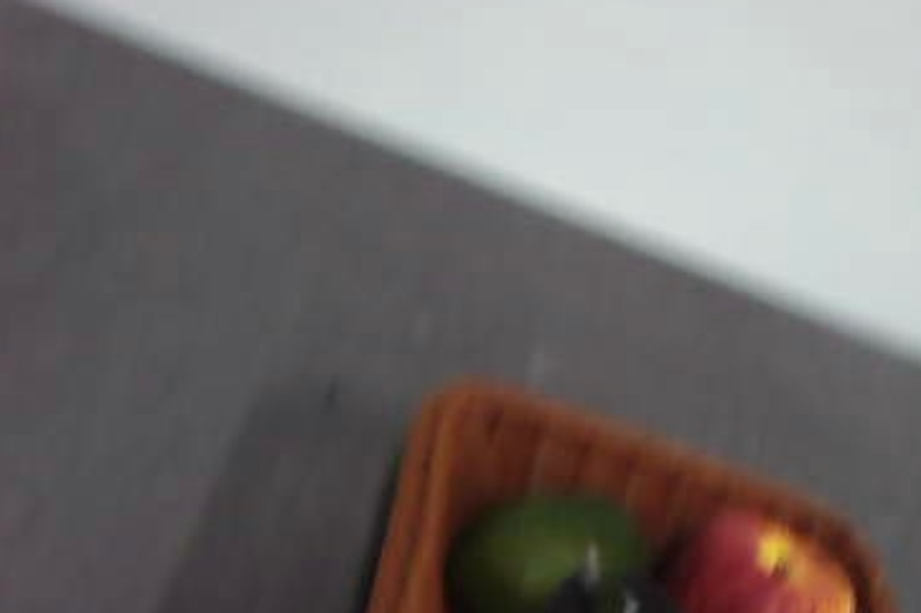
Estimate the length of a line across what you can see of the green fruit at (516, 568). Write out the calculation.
True size ~ 7.2 cm
Opposite edges: (446, 581), (644, 546)
Apparent size = sqrt((644 - 446)**2 + (581 - 546)**2) = 201 px
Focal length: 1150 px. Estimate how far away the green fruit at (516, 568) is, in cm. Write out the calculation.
Distance from the camera = focal length * true size / apparent size = 1150 * 7.2 / 201 = 41.2 cm
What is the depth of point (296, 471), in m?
0.47
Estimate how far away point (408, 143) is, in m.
0.75
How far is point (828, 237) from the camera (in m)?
0.79
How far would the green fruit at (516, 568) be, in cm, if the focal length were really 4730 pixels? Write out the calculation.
Distance from the camera = focal length * true size / apparent size = 4730 * 7.2 / 201 = 169.4 cm
